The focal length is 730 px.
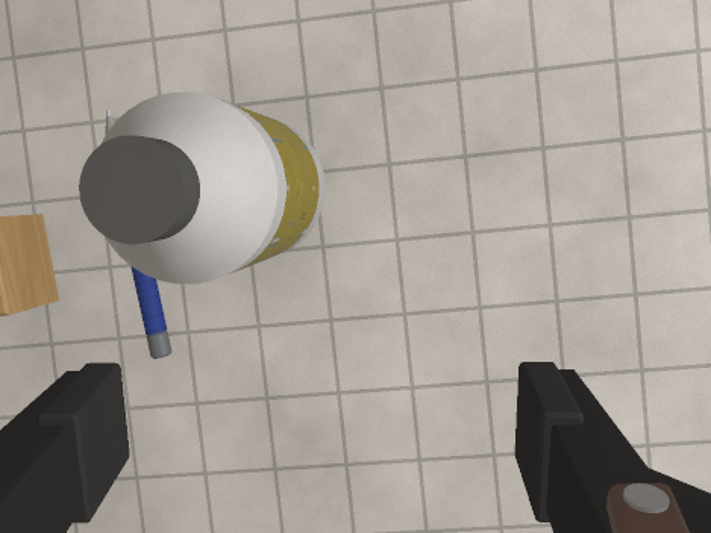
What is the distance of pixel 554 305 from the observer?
1.035ft

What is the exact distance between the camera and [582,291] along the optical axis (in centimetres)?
31.3

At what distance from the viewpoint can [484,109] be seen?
31.0 cm

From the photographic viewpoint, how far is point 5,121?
0.34 meters

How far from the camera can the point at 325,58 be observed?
317 millimetres

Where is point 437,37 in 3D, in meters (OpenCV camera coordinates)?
(0.035, -0.099, 0.309)

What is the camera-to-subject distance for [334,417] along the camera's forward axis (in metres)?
0.33

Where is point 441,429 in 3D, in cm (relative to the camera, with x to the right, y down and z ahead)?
(3.9, 7.3, 32.8)

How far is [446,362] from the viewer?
1.065 ft

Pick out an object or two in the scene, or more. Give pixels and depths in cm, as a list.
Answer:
- bottle (200, 188): 21.5 cm

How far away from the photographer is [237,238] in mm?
231
